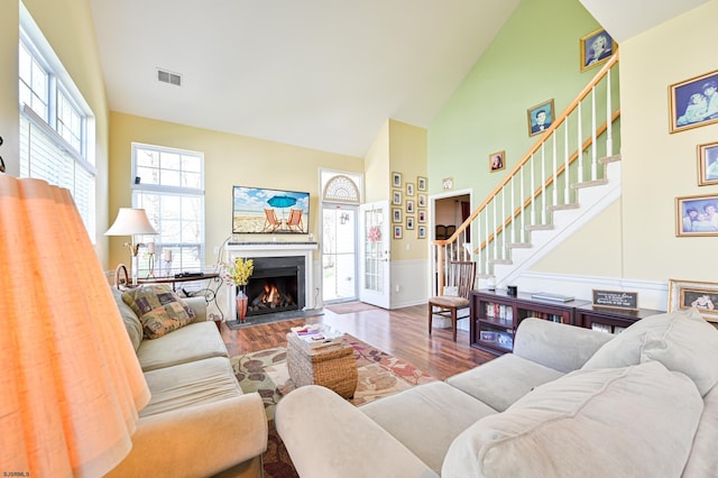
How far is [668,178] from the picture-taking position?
2.37 metres

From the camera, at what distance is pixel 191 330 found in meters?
2.50

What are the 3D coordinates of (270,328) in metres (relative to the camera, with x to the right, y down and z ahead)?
(-1.24, 1.26, 4.19)

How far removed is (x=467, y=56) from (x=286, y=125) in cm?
320

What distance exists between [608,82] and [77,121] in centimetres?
507

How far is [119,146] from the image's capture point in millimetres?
3910

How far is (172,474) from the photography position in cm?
92

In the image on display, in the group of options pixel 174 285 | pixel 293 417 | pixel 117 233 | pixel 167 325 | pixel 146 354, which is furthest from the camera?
pixel 174 285

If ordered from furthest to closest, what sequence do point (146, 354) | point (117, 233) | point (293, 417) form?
point (117, 233)
point (146, 354)
point (293, 417)

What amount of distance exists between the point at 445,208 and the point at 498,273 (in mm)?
4483

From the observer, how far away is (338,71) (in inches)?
169

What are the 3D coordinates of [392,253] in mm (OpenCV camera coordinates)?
(597, 253, 5375)

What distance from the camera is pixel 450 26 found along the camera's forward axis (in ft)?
14.3

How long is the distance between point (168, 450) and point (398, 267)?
471 cm

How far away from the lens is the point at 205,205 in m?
4.45

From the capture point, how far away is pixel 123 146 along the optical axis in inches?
155

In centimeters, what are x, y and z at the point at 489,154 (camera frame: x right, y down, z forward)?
(210, -136, 479)

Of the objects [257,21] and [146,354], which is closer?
[146,354]

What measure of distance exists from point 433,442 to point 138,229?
3.27m

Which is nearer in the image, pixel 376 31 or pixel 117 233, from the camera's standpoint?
pixel 117 233

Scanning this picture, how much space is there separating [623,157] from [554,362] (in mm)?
1999

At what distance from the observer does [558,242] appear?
3041mm
